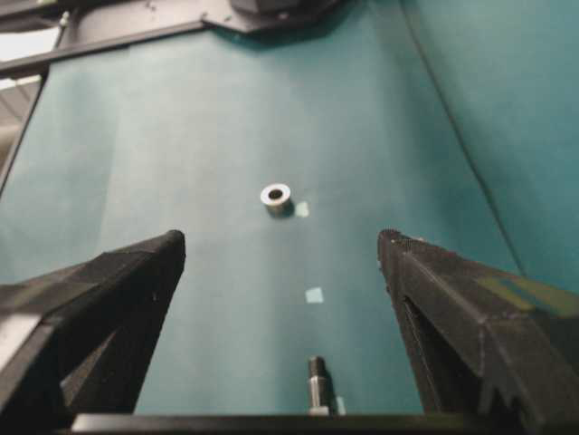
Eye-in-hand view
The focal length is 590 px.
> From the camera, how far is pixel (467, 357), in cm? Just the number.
9.7
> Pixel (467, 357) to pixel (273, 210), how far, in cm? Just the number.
40.3
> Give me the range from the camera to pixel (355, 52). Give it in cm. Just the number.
64.7
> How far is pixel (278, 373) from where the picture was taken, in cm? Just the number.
39.7
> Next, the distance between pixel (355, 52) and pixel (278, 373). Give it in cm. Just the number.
39.2
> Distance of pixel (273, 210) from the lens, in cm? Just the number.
49.7
